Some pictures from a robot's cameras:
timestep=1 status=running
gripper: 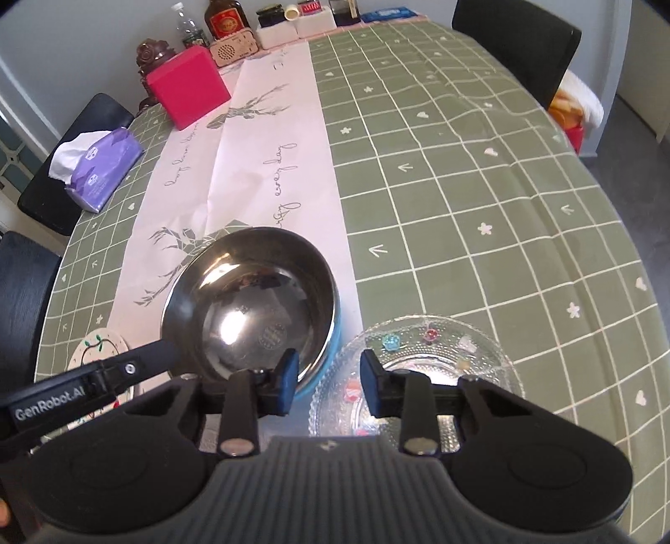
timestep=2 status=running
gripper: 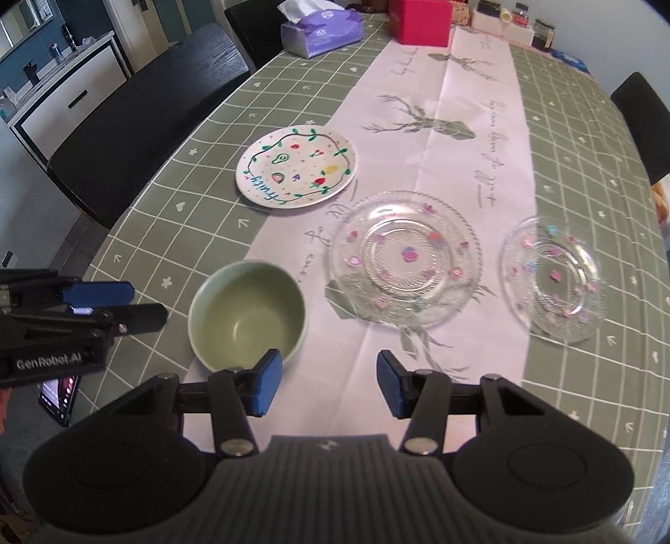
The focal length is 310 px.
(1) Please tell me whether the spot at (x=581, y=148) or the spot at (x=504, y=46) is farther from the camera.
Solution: the spot at (x=504, y=46)
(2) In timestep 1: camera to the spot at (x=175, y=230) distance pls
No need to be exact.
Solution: 35 centimeters
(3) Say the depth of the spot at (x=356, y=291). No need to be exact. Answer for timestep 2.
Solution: 29 centimeters
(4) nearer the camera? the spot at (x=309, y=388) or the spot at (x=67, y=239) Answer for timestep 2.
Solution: the spot at (x=309, y=388)
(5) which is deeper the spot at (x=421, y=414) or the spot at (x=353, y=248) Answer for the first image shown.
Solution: the spot at (x=353, y=248)
